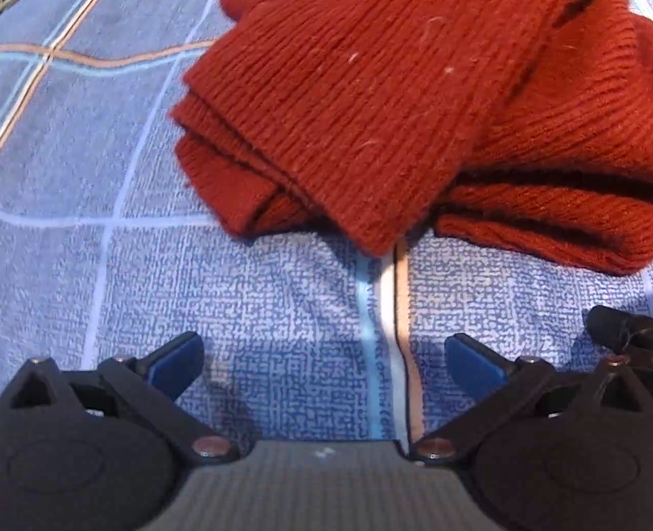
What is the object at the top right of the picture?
It is a folded or bunched-up red ribbed knit item.

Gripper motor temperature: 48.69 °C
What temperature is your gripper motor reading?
48.69 °C

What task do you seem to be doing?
Handling or folding a knit garment

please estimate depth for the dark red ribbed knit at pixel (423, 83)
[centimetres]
About 13.6 cm.

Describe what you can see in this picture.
A red ribbed knit item lies folded on a blue patterned cloth with crossing stripes, with the black gripper's open, blue-tipped fingers in the foreground.

